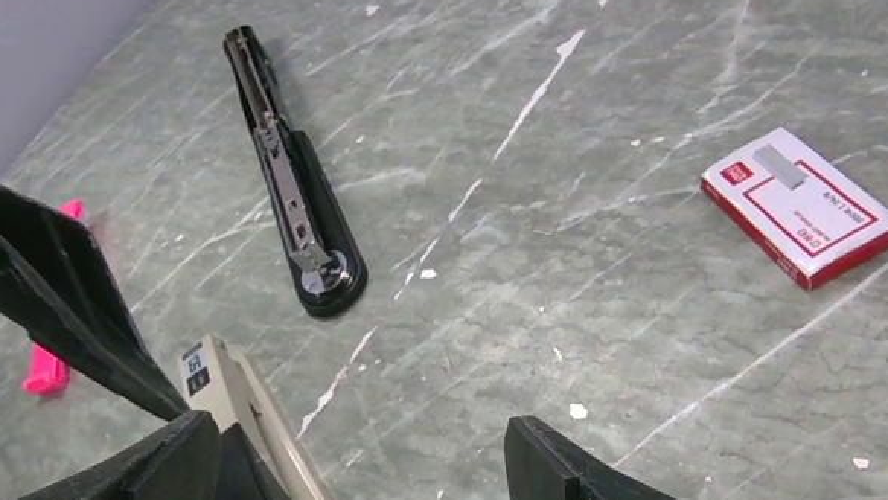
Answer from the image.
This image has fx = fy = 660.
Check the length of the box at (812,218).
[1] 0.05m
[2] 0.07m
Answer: [2] 0.07m
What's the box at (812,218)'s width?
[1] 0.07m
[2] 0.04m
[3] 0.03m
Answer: [2] 0.04m
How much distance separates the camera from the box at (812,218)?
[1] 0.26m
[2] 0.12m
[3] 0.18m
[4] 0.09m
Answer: [1] 0.26m
